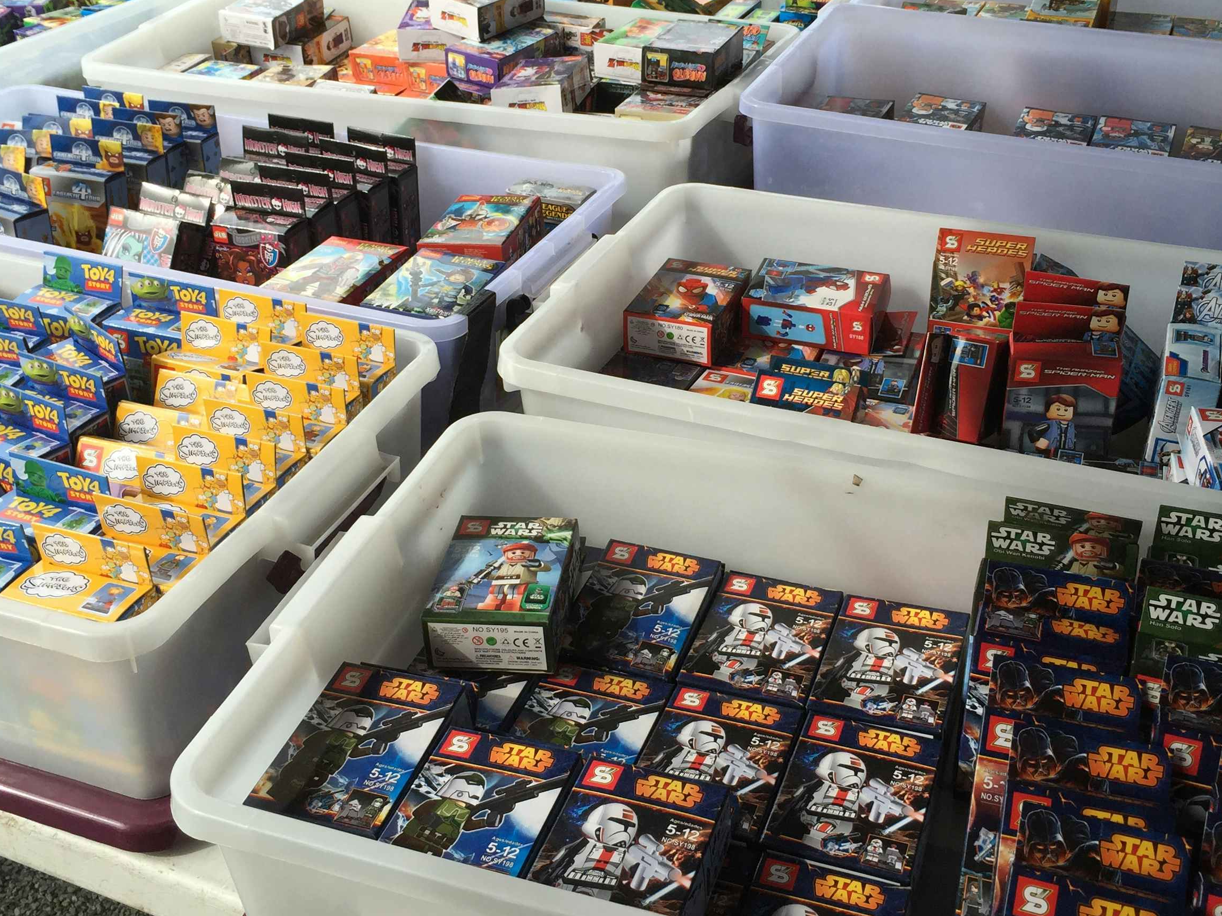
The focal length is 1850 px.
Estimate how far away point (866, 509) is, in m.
1.08
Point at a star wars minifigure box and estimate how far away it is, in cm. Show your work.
Position in the image: (359, 746)
Endpoints: (267, 810), (448, 678)
Size in pixels = sqrt((448 - 267)^2 + (810 - 678)^2) = 224 px
Physical size: about 11.5 cm
Distance = focal length * physical size / size in pixels = 1850 * 11.5 / 224 = 95.0 cm
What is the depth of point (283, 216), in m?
1.33
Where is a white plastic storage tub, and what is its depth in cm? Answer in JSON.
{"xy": [439, 196], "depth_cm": 147.4}
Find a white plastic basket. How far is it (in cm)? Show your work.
Position in the image: (427, 116)
Endpoints: (83, 59), (744, 152)
Size in pixels = sqrt((744 - 83)^2 + (152 - 59)^2) = 668 px
Physical size: about 53.7 cm
Distance = focal length * physical size / size in pixels = 1850 * 53.7 / 668 = 148.7 cm
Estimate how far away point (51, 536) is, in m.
1.02
